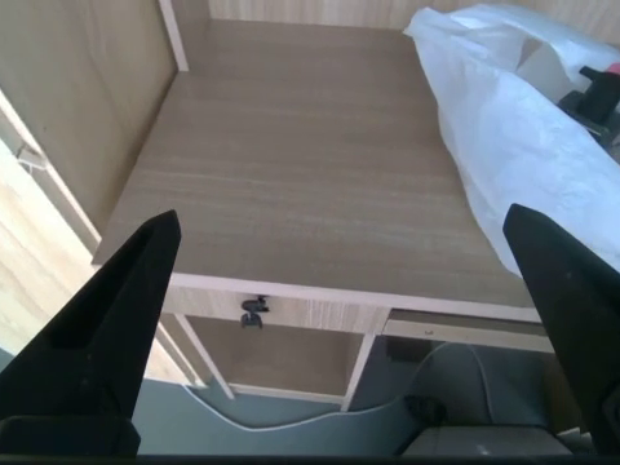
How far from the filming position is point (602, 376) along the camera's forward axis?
3.56 inches

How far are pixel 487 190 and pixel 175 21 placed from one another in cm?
44.1

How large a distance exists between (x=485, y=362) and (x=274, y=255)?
87.4 centimetres

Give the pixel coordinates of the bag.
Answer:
(534,129)

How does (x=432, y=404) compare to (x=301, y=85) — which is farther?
(x=432, y=404)

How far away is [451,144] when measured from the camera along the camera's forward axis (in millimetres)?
432

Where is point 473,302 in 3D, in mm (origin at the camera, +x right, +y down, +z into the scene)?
(160, 69, 420)

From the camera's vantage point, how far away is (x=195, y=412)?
1.016 meters

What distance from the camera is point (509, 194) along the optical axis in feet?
1.225

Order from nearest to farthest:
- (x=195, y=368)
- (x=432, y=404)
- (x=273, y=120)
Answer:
(x=273, y=120)
(x=195, y=368)
(x=432, y=404)

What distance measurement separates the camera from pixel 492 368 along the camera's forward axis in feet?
3.580

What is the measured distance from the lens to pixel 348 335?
1008mm

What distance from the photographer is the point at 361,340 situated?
653 millimetres

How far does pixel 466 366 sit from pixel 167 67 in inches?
38.01

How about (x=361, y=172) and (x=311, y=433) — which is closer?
(x=361, y=172)

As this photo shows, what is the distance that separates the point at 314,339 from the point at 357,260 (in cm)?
60.9

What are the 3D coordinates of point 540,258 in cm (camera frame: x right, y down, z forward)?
(6.2, 0.7, 11.5)

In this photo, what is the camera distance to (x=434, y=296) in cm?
42.2
